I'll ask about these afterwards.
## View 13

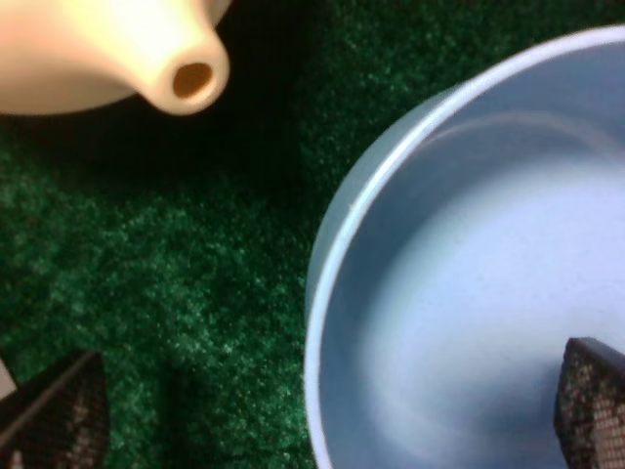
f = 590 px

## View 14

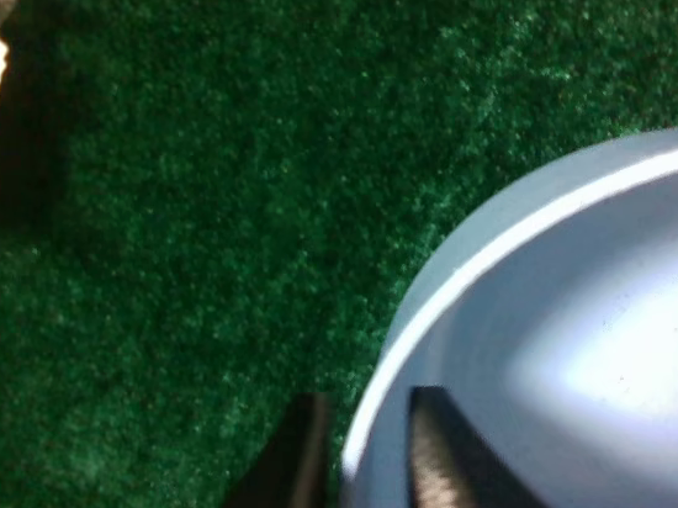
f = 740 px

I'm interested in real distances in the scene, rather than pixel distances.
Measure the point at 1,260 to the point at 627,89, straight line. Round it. 0.13m.
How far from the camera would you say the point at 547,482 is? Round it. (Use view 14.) 0.15m.
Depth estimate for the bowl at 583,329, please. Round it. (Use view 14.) 0.14m.
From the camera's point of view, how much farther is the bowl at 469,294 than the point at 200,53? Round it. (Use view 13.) 0.07m.
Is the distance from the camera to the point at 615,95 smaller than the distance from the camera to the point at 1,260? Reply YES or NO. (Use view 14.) YES.
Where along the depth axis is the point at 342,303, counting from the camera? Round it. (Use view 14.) 0.15m.
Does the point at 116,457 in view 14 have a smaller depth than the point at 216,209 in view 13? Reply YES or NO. NO.
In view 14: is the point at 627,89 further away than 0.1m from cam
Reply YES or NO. YES.
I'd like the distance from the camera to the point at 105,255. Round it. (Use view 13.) 0.14m.
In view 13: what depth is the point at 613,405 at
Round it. 0.10m.
